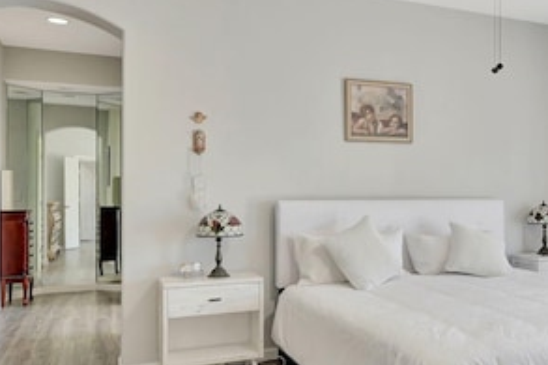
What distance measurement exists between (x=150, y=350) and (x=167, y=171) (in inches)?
48.5

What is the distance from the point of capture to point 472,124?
4.73m

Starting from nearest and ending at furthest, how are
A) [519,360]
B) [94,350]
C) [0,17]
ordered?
[519,360]
[94,350]
[0,17]

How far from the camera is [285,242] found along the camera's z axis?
4047 mm

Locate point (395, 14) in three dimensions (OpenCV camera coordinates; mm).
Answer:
(1034, -1406, 4546)

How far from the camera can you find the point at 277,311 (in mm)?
3854

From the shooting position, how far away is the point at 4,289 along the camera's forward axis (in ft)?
22.5

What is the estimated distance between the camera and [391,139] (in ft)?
14.8

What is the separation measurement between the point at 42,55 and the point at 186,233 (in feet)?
12.9

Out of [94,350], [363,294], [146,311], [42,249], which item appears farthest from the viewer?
[42,249]

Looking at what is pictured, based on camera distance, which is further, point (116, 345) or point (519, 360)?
point (116, 345)

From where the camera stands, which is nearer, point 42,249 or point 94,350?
point 94,350

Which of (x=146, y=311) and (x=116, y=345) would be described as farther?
(x=116, y=345)

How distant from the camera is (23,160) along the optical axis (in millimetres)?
7737

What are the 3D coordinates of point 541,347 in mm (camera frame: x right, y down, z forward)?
(1131, 702, 2117)

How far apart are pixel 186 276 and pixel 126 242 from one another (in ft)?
1.49

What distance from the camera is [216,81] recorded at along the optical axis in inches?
164

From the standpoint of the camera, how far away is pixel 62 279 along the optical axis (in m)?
7.75

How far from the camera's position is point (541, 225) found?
487 centimetres

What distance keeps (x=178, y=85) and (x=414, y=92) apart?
6.21ft

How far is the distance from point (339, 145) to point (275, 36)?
37.2 inches

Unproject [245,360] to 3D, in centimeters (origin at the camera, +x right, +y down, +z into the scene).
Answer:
(-16, 120, 377)

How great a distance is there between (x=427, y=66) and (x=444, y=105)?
369 millimetres
